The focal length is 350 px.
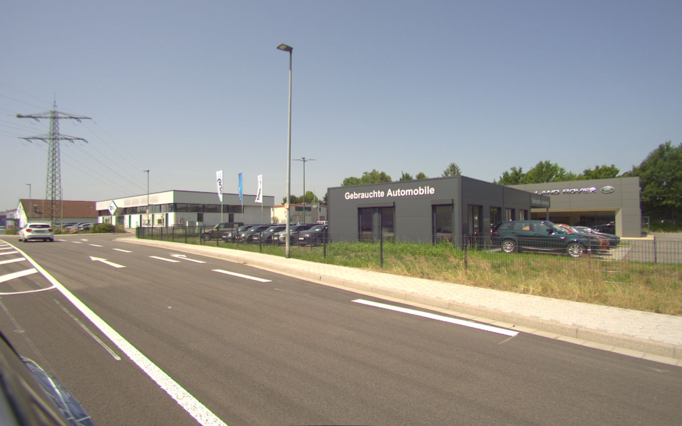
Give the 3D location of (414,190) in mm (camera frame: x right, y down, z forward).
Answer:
(4539, -1216, 20445)

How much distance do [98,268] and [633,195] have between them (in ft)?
159

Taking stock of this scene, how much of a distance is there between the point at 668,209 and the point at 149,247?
8701 cm

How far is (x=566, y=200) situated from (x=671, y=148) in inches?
1736

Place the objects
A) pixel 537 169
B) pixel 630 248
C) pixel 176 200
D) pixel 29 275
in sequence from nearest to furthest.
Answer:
pixel 29 275 < pixel 630 248 < pixel 176 200 < pixel 537 169

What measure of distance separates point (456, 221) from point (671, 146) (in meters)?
72.1

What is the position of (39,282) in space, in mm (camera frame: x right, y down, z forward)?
(-7781, 1799, 9299)

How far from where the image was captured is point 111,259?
52.0 ft

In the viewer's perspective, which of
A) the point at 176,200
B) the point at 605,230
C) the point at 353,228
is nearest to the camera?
the point at 353,228

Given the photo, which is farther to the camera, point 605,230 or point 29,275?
point 605,230

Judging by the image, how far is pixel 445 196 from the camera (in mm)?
19183

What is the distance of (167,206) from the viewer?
203 ft

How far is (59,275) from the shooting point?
10.6 meters

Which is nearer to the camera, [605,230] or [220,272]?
[220,272]

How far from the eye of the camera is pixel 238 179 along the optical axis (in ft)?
151

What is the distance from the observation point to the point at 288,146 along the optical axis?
14.0m

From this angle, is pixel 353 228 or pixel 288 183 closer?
pixel 288 183

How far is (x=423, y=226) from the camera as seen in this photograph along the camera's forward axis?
790 inches

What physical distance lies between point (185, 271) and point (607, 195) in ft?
149

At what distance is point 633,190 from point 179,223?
63.6 m

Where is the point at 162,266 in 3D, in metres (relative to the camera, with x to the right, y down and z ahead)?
(-6.54, 2.00, 13.38)

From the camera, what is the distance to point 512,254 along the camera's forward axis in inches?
694

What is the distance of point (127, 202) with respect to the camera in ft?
245
